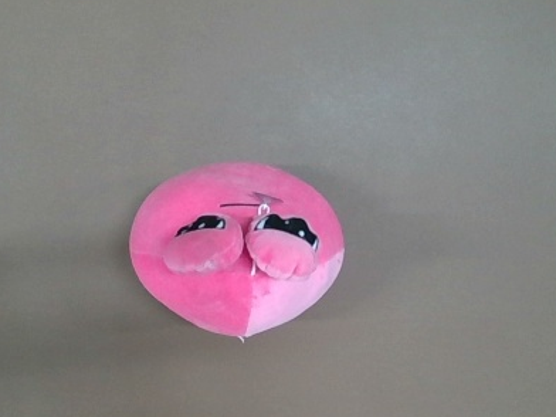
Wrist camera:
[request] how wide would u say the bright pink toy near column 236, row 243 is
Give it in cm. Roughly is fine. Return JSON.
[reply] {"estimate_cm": 17}
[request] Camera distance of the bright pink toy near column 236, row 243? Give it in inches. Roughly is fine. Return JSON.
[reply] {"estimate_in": 15}
